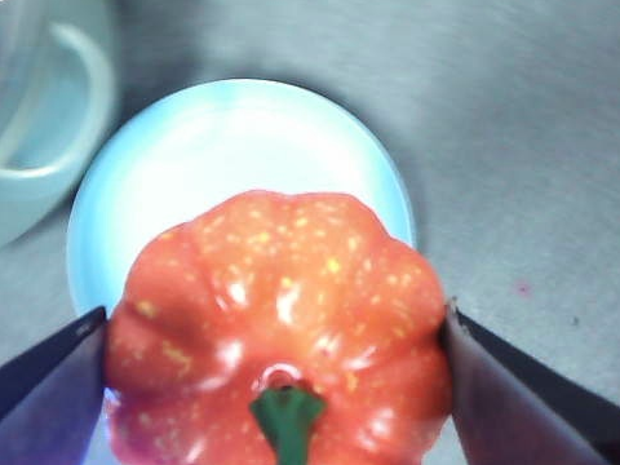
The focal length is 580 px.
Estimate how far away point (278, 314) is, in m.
0.12
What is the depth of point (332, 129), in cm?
35.3
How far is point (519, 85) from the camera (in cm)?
36.6
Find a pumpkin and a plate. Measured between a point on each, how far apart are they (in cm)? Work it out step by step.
Pumpkin: at (279, 341), depth ≈ 11.5 cm
Plate: at (240, 180), depth ≈ 36.7 cm
Offset across the image ≈ 5.1 cm
Depth offset = 36.7 − 11.5 = 25.2 cm
Distance = √(offset across the image² + depth offset²) = √(5.1² + 25.2²) = 25.7 cm
